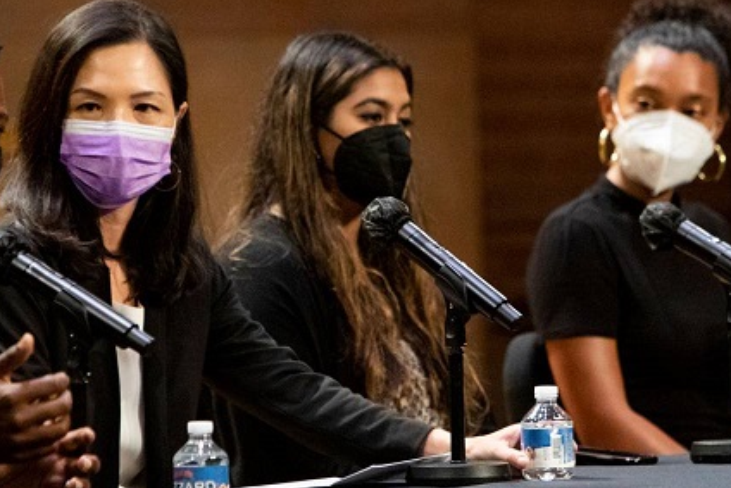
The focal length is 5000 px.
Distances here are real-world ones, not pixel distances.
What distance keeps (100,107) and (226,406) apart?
1285 mm

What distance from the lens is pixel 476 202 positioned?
1323cm

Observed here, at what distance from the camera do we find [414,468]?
7338mm

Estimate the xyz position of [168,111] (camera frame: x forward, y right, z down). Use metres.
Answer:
(7.92, -0.31, -0.21)

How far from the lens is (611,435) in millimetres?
9500

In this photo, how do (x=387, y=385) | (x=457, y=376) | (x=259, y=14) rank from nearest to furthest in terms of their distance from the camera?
(x=457, y=376)
(x=387, y=385)
(x=259, y=14)

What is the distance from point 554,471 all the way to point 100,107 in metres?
0.98

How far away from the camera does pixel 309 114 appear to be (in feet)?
29.6

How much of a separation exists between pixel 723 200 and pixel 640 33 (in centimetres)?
484

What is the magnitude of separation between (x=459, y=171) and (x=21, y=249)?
6.81 meters

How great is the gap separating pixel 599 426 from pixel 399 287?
1.92ft

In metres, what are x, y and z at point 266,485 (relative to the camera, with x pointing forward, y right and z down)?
(8.11, -0.16, 0.39)

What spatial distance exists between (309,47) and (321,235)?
1.30ft

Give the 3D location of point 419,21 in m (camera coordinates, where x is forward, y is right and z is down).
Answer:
(13.16, 0.14, -0.59)

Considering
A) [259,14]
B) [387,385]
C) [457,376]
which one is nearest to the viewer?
[457,376]

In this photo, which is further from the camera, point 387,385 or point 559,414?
point 387,385

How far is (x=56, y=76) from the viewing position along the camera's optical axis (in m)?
7.86

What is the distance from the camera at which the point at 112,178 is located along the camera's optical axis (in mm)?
7744

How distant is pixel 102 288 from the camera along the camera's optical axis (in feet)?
25.3

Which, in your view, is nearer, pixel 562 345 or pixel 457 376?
pixel 457 376

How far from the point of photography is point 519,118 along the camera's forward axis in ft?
47.6

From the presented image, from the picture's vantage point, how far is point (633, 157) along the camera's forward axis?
989 cm

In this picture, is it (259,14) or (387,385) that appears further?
(259,14)
